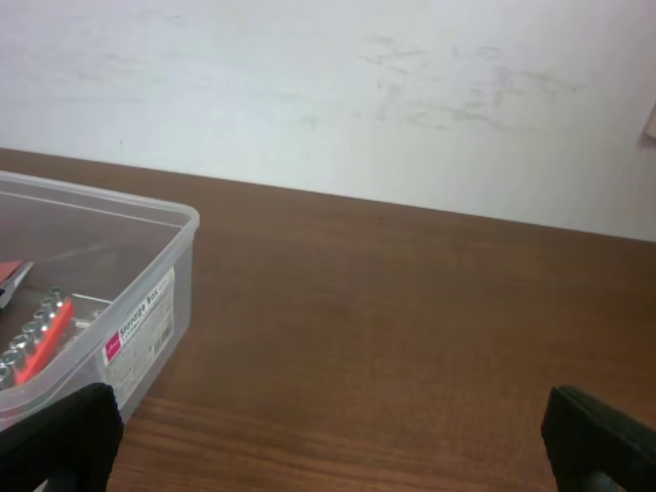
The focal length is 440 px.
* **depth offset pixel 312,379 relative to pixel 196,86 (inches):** -9.5
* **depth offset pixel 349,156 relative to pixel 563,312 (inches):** 6.1
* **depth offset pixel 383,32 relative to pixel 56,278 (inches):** 5.7
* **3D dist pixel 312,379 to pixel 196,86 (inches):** 16.5
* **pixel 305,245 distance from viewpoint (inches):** 19.7
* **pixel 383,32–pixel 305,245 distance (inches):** 10.5
